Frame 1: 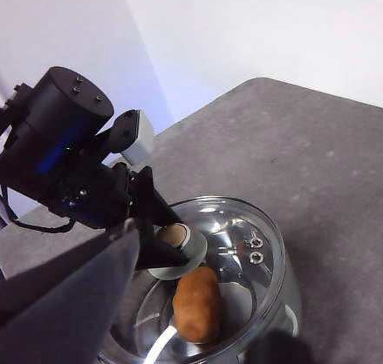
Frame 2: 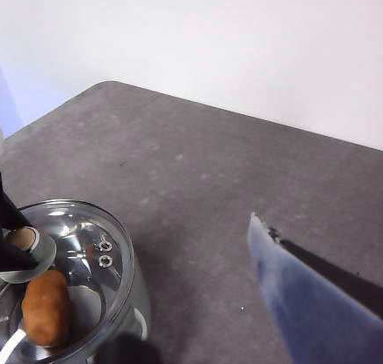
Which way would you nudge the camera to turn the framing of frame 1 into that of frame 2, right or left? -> right
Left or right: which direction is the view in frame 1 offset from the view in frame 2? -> left
